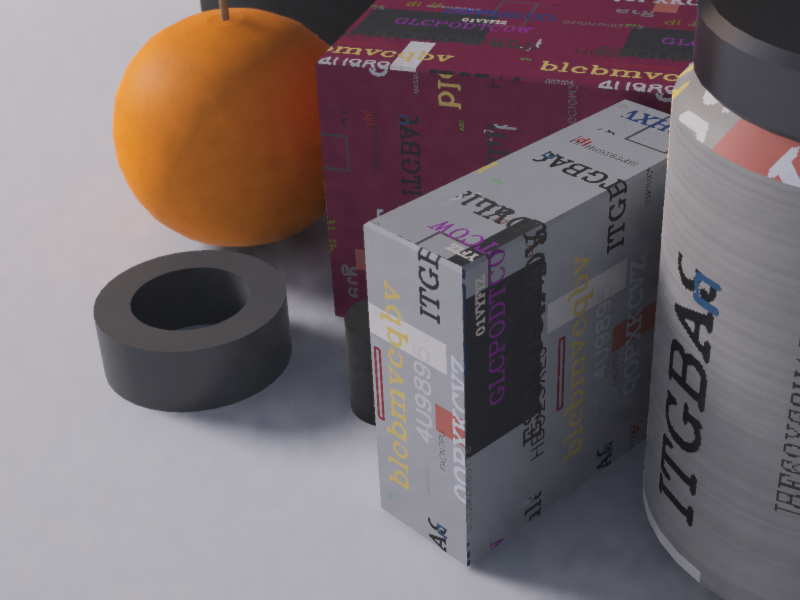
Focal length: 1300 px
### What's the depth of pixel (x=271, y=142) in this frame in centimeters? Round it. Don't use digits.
thirty-seven centimetres

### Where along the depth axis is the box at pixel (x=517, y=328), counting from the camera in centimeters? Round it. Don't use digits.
twenty-seven centimetres

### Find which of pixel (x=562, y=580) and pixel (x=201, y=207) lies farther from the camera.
pixel (x=201, y=207)

